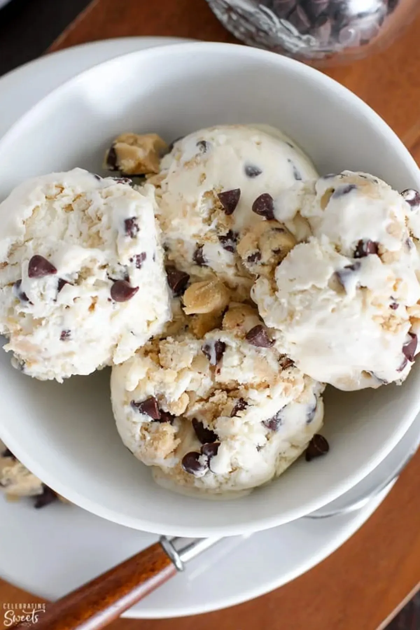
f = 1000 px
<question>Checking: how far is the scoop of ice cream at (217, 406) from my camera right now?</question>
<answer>Approximately 26.5cm</answer>
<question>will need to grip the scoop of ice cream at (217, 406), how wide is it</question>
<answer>Approximately 5.5cm</answer>
